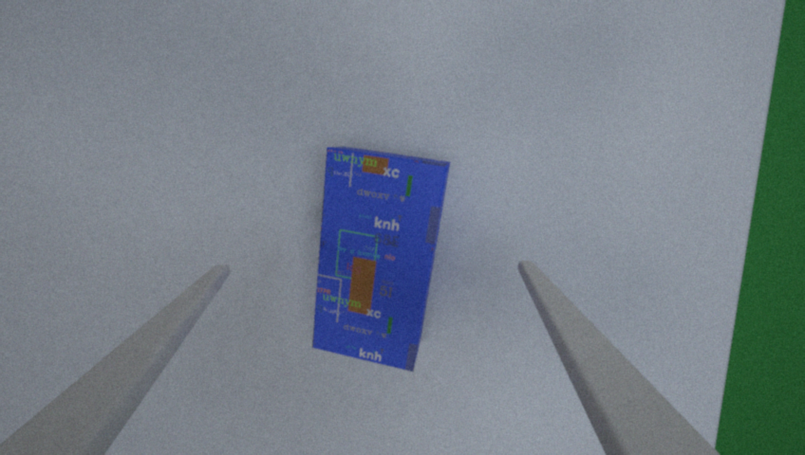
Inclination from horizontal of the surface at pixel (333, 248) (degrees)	0 deg
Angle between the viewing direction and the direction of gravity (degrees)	17 deg
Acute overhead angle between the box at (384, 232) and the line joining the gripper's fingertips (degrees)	81 deg
